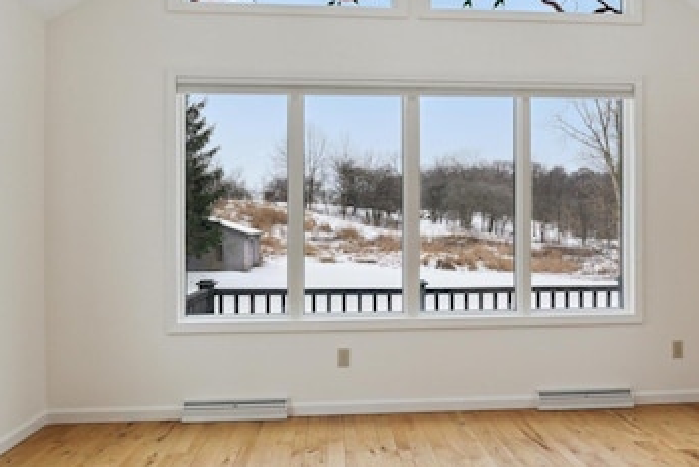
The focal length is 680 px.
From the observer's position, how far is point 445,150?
179 inches

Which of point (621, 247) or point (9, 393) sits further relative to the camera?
point (621, 247)

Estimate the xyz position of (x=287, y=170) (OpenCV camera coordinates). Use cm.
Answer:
(-39, -40, 449)

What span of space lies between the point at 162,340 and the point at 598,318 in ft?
9.28

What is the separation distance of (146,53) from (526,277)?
2.82 metres

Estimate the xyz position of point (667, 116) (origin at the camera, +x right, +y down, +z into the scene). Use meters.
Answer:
(2.15, -0.79, 4.50)

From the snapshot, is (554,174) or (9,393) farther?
(554,174)

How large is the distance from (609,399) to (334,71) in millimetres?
2780

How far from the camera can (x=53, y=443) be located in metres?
3.89

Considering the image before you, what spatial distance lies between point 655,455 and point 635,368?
1.12m

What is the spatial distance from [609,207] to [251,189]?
2.41 meters

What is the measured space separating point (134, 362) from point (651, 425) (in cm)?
319

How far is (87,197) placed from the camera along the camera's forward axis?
4.36 metres

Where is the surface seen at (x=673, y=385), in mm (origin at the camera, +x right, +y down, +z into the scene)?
(2195, 1025, 4434)

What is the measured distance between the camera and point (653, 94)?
4.50 metres

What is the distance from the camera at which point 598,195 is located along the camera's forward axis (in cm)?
458

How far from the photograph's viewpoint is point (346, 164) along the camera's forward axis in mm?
4531

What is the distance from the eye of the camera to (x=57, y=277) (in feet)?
14.3

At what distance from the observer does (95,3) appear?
4.41 meters

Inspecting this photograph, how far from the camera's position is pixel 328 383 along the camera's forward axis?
4370 mm
